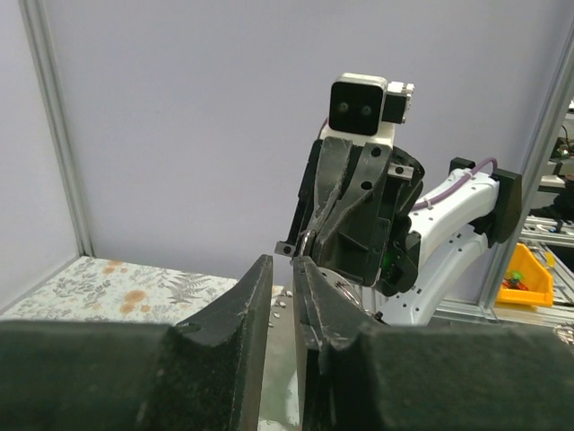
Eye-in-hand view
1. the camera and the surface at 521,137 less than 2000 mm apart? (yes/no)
yes
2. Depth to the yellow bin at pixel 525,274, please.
It's 865 mm away.
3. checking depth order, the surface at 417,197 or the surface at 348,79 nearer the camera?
The surface at 348,79 is closest.
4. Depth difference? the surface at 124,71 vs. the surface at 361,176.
By about 514 mm.
